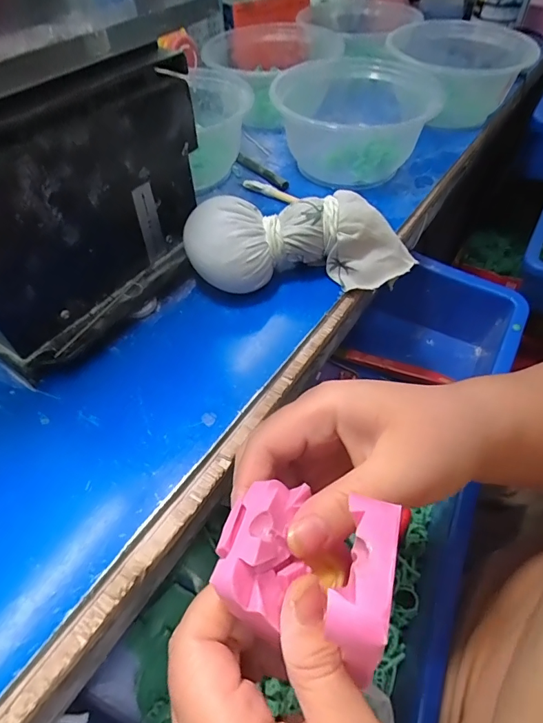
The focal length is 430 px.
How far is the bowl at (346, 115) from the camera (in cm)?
37.7
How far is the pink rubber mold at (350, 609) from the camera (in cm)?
14.5
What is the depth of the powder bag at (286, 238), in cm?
27.9
